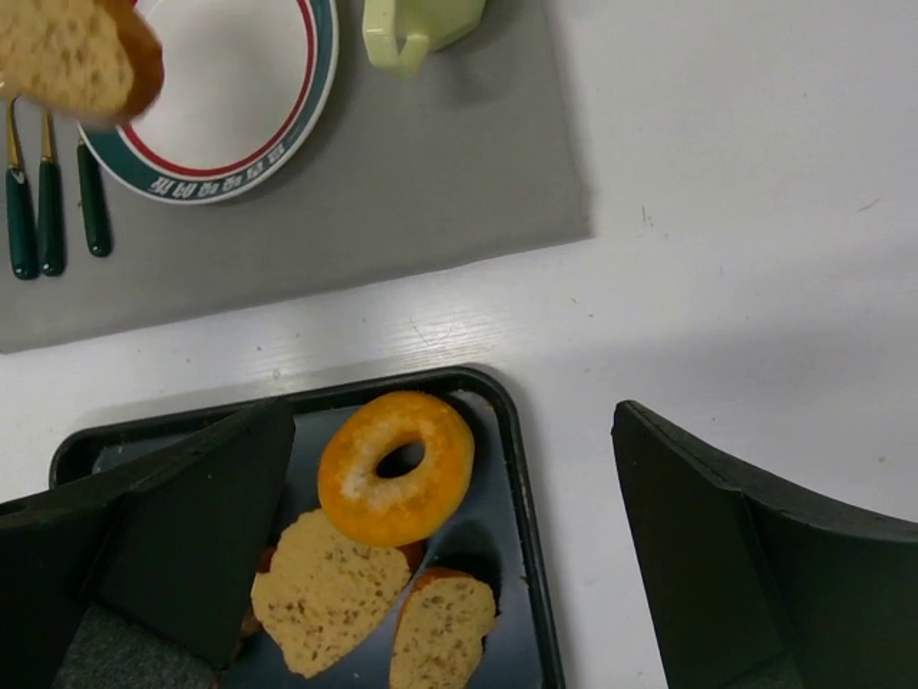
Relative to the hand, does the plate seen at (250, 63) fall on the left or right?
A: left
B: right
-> A: left
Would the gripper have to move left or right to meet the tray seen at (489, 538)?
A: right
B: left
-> A: right
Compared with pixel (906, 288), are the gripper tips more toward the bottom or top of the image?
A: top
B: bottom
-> B: bottom
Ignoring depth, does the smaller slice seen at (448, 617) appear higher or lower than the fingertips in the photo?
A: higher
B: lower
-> B: lower
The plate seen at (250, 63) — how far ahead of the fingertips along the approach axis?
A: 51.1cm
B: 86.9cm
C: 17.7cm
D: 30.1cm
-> D: 30.1cm
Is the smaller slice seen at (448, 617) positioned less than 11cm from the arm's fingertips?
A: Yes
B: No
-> B: No
